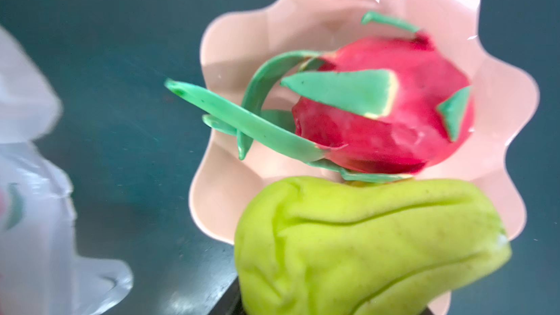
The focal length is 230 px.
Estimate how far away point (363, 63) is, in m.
0.135
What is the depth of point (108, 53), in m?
0.185
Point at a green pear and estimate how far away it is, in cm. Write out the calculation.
Position in the image: (347, 255)
Edges: (236, 269), (495, 269)
Size in the image = 495 − 236 = 259 px
Physical size ≈ 8.5 cm
Distance = focal length × physical size ÷ size in the image = 230 × 8.5 ÷ 259 = 7.5 cm
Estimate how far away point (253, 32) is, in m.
0.166
